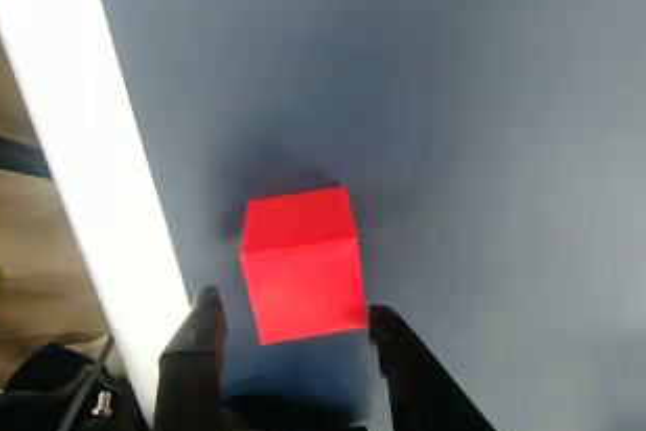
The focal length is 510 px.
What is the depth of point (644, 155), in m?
0.151
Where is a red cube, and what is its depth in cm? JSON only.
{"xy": [300, 237], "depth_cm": 12.6}
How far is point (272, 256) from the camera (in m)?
0.122
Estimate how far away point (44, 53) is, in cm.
13.0
